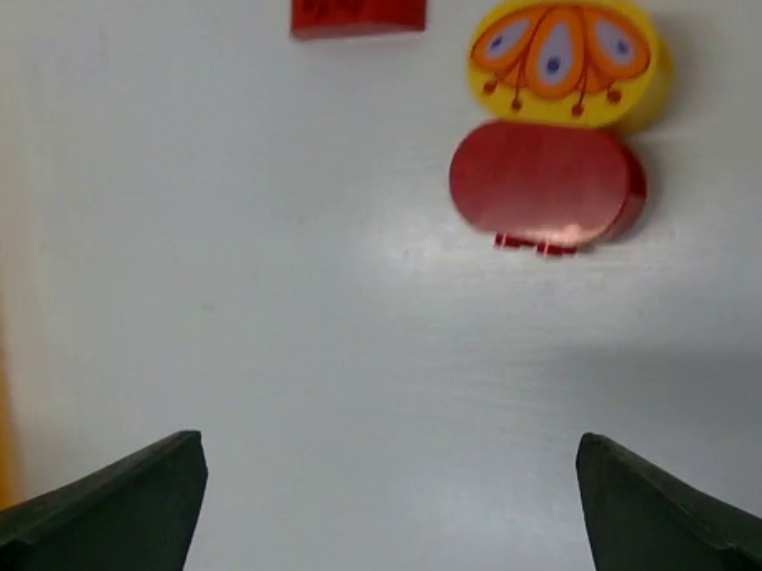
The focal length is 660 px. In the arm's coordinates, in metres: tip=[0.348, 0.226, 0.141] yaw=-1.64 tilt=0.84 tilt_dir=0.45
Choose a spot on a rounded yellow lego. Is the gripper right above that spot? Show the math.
Rounded yellow lego: pixel (563, 62)
Going straight down, the gripper lands at: (557, 368)
Offset right in the image ≈ 0.009 m
Offset up in the image ≈ 0.104 m
Image right, in the arm's axes = (cos(yaw), sin(yaw)) = (cos(-1.64), sin(-1.64)) = (-0.069, -0.998)
Image up, in the arm's axes = (-sin(yaw), cos(yaw)) = (0.998, -0.069)
Move = offset right * image right + offset up * image up = 0.009 * (-0.069, -0.998) + 0.104 * (0.998, -0.069) = (0.103, -0.016) m
Goal = tip + move = (0.348, 0.226) + (0.103, -0.016) = (0.451, 0.210) m
Length of the move = sqrt(0.103^2 + (-0.016)^2) = 0.104 m
Lined up (within 0.02 m)? 0.104 >= 0.02, so no
